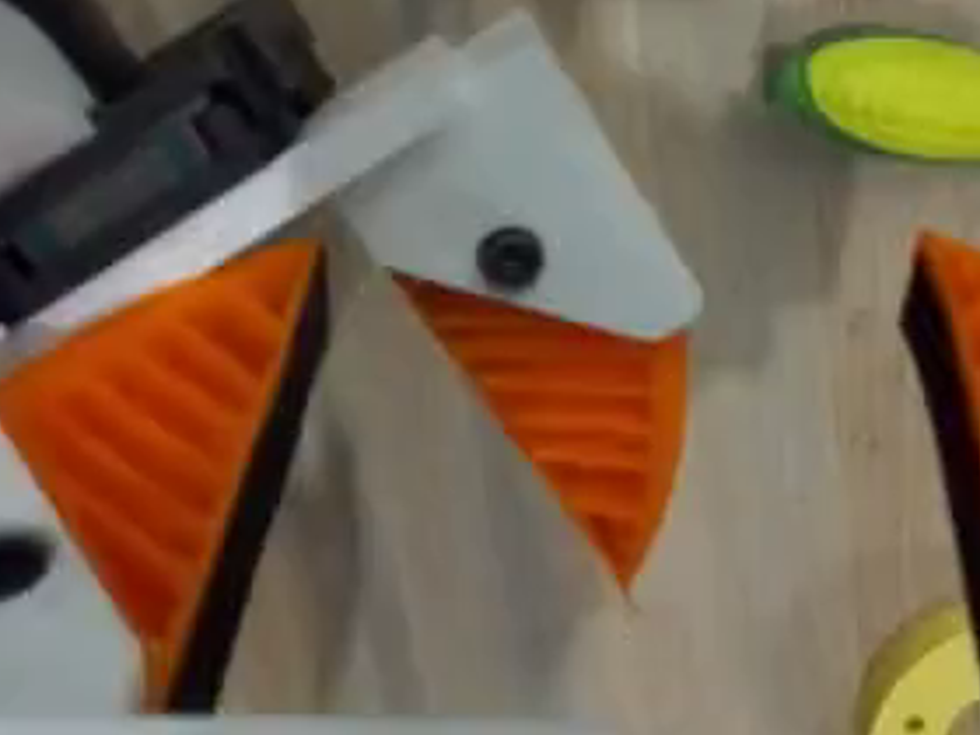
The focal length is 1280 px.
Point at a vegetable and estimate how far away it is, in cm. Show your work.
Location: (929, 96)
Edge pixels: (903, 160), (931, 30)
Size in the image = √((931 − 903)² + (160 − 30)²) = 133 px
Real size ≈ 3.8 cm
Distance = focal length × real size / size in the image = 1280 × 3.8 / 133 = 36.6 cm
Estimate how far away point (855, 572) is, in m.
0.425
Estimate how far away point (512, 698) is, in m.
0.424
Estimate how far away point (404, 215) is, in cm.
19.7
